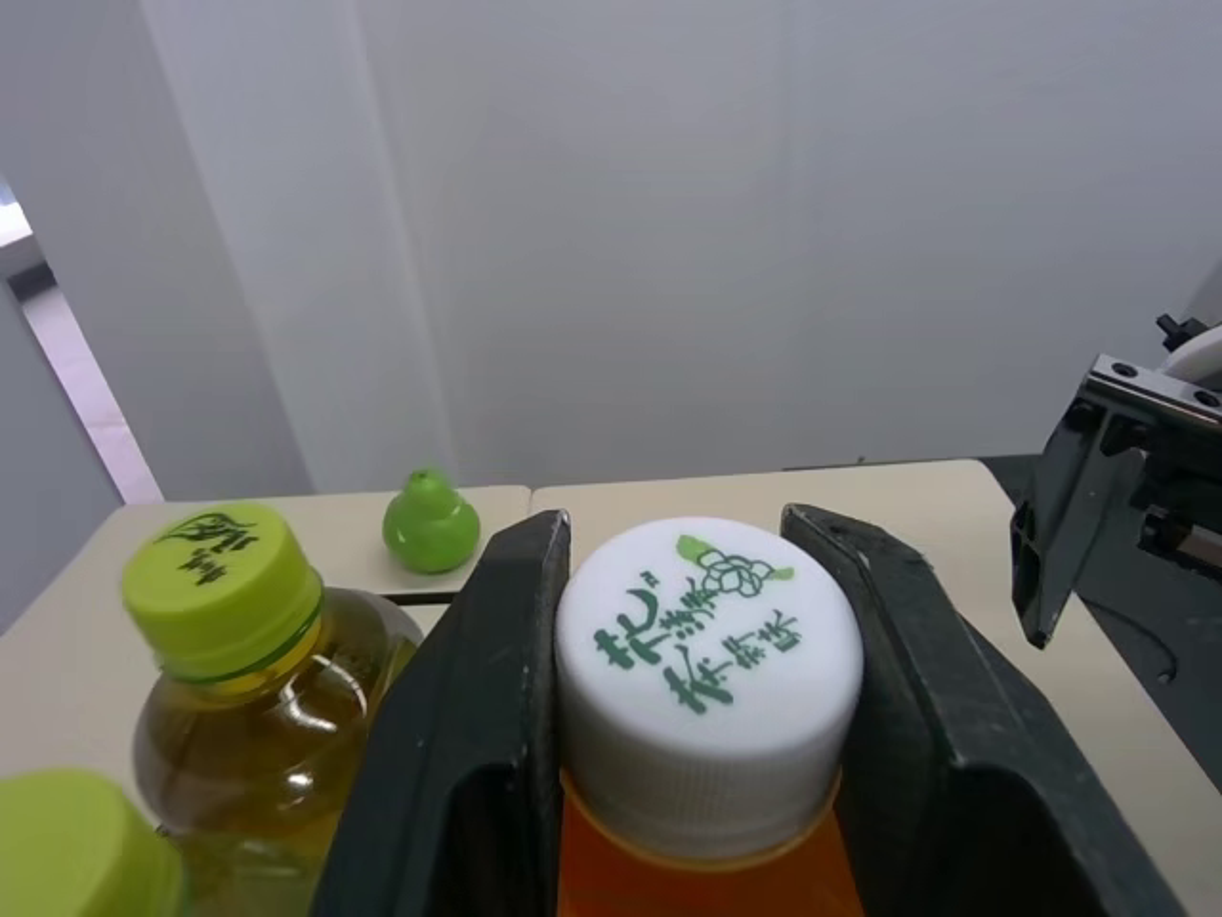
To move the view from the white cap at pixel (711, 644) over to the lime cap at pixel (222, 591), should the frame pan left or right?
Left
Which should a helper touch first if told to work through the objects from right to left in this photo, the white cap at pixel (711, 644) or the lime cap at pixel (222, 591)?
The white cap
